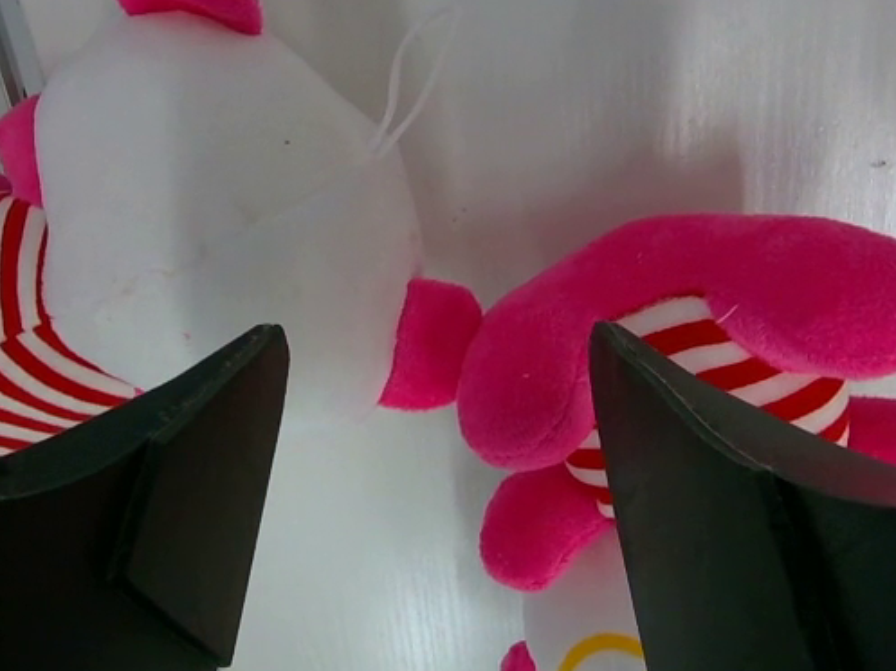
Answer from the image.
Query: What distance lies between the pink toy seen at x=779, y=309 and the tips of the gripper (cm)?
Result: 7.8 centimeters
